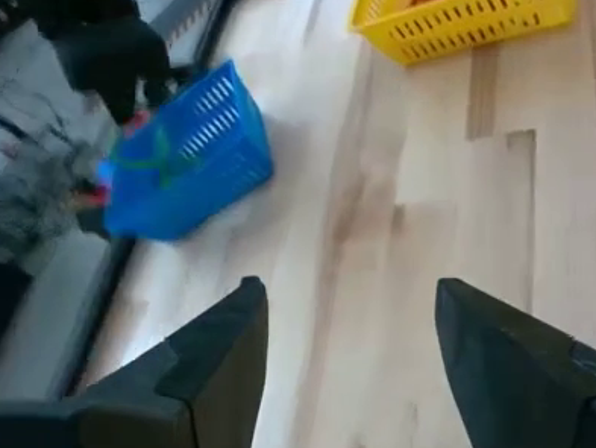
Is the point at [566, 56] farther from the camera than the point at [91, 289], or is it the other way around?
the point at [91, 289]

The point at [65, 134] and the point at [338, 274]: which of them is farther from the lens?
the point at [65, 134]

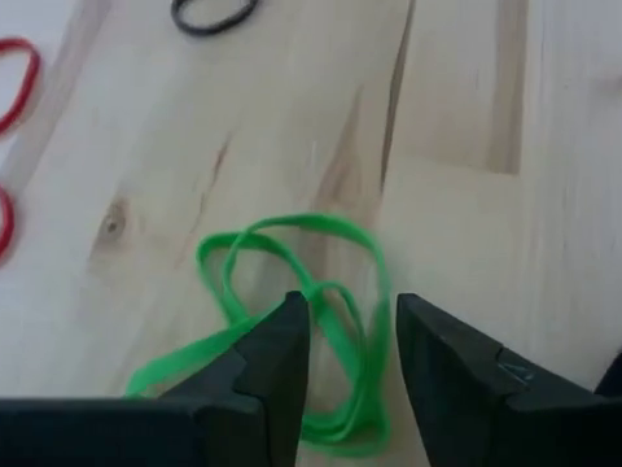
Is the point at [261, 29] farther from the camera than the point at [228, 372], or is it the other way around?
the point at [261, 29]

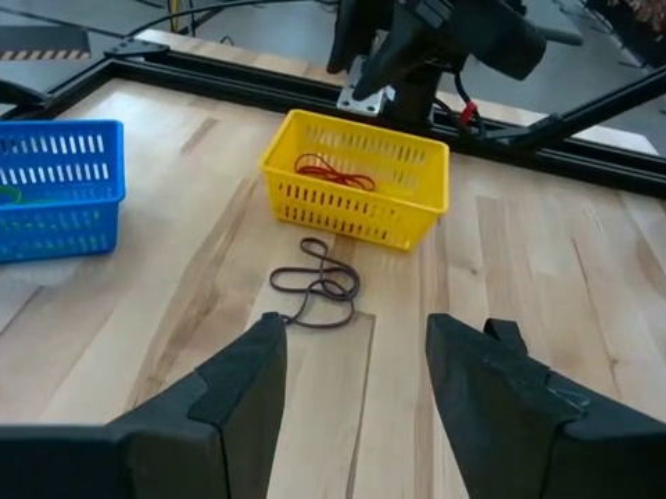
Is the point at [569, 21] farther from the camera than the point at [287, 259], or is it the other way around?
the point at [569, 21]

